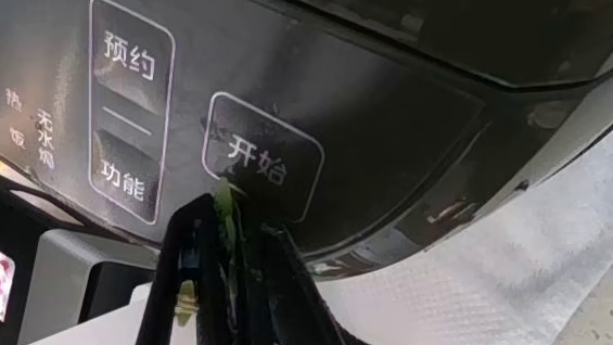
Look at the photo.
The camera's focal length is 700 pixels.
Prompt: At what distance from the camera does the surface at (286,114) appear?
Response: 0.112 m

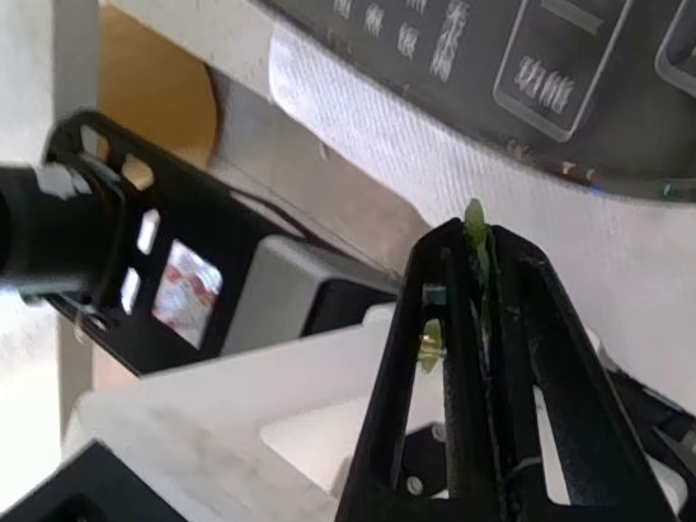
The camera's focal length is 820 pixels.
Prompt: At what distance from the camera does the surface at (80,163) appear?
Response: 0.595 m

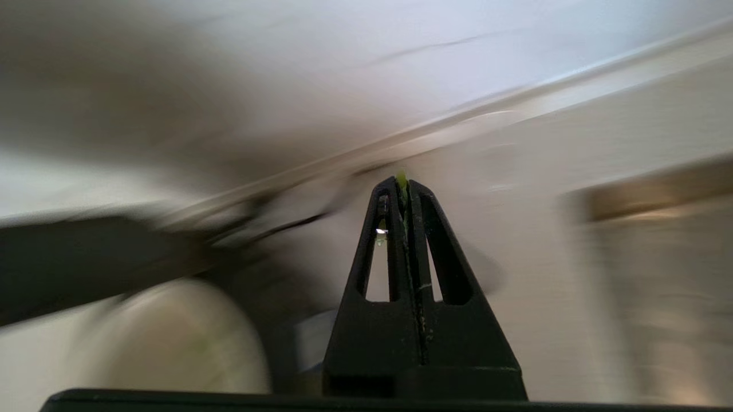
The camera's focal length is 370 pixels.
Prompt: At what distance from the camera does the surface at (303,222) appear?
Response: 0.473 m

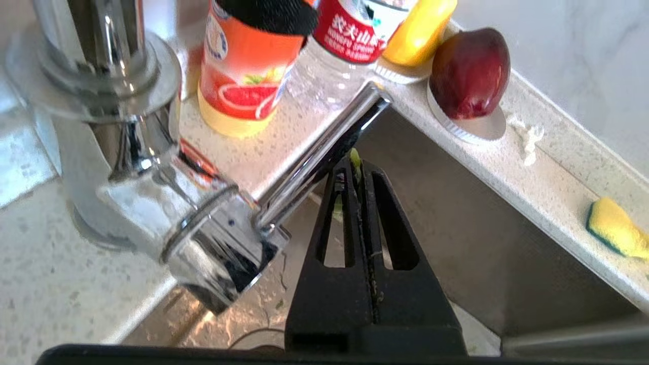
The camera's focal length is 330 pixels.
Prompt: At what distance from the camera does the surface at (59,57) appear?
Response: 0.106 m

